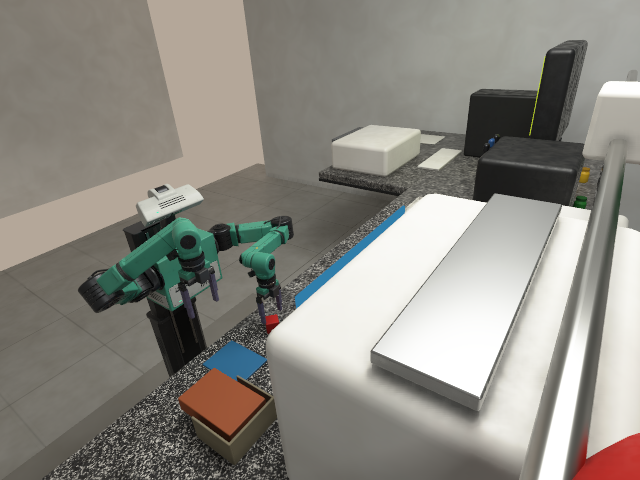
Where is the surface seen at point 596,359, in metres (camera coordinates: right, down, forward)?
(0.341, 0.148, 0.487)

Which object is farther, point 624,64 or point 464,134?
point 464,134

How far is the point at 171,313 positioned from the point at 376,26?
352.0 cm

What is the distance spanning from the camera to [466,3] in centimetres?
339.0

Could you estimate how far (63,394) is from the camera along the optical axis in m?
2.44

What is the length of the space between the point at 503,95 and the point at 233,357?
8.588ft

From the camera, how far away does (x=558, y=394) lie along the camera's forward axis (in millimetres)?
439

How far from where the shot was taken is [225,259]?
3.75 metres

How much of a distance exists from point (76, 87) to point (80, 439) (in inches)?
191.62

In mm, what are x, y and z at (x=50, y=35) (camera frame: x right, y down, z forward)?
(-3369, -2557, 4933)

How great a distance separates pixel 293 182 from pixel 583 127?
3.36 metres

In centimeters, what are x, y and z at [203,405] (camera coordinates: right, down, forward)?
(-32.9, 46.8, 111.6)

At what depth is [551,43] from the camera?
316.8 centimetres

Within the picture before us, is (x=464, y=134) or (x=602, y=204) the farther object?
(x=464, y=134)

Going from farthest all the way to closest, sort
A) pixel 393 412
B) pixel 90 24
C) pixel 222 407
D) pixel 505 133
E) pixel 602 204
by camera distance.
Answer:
1. pixel 90 24
2. pixel 505 133
3. pixel 222 407
4. pixel 602 204
5. pixel 393 412

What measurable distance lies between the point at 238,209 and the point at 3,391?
2819mm

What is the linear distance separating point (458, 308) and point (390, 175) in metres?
2.27

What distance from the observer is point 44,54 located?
16.170 feet

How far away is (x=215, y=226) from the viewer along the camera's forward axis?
5.254 feet

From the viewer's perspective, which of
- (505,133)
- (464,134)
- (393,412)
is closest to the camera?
(393,412)

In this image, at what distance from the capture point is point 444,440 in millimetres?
576

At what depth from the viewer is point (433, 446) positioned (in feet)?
1.93

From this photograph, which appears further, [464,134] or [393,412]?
[464,134]
